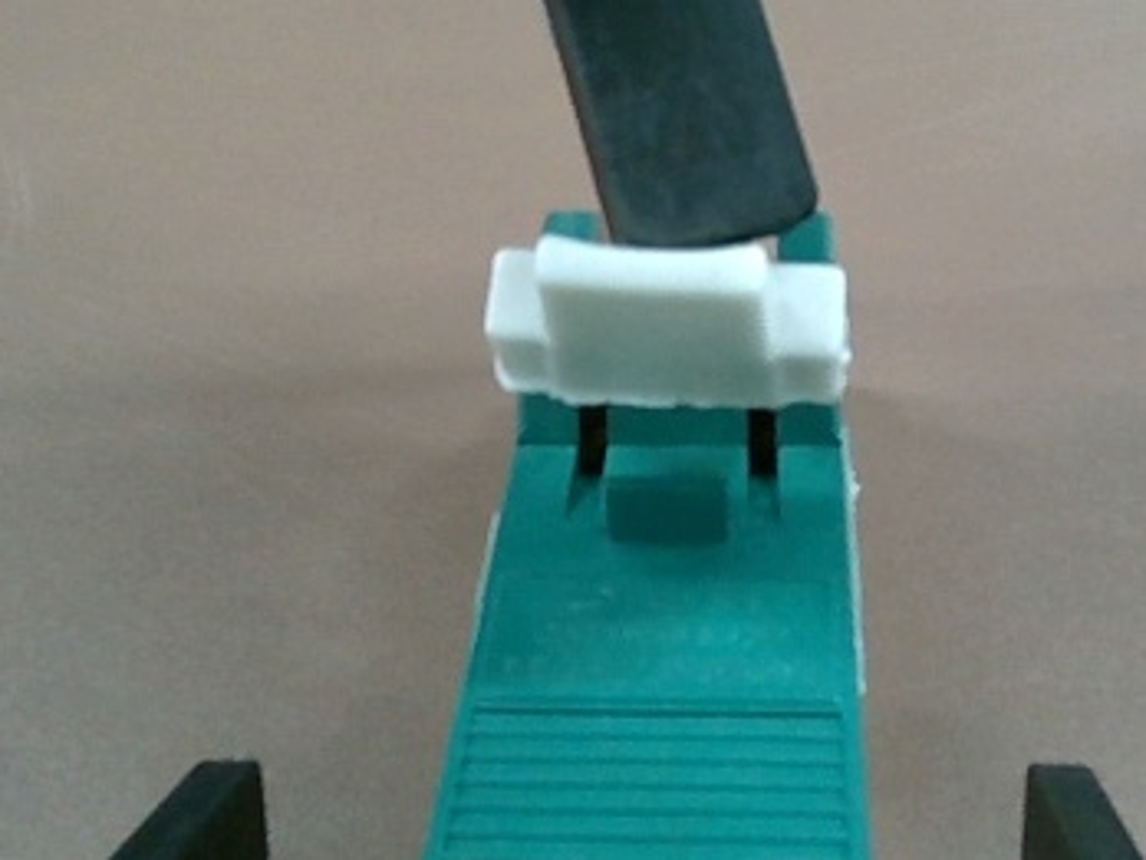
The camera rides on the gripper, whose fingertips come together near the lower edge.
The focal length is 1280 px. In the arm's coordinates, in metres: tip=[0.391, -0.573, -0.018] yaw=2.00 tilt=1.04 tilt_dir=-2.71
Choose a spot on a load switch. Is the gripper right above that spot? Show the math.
Load switch: at (643, 838)
Where the gripper would land: (641, 839)
Offset right in the picture ≈ 0.004 m
Offset up in the picture ≈ -0.025 m
Picture right, in the arm's axes = (cos(yaw), sin(yaw)) = (cos(2.00), sin(2.00)) = (-0.416, 0.909)
Picture up, in the arm's axes = (-sin(yaw), cos(yaw)) = (-0.909, -0.416)
Move = offset right * picture right + offset up * picture up = 0.004 * (-0.416, 0.909) + (-0.025) * (-0.909, -0.416) = (0.021, 0.014) m
Goal = tip + move = (0.391, -0.573) + (0.021, 0.014) = (0.412, -0.559) m
Distance to move = sqrt(0.021^2 + 0.014^2) = 0.025 m
Lined up (within 0.02 m)? 0.025 >= 0.02, so no
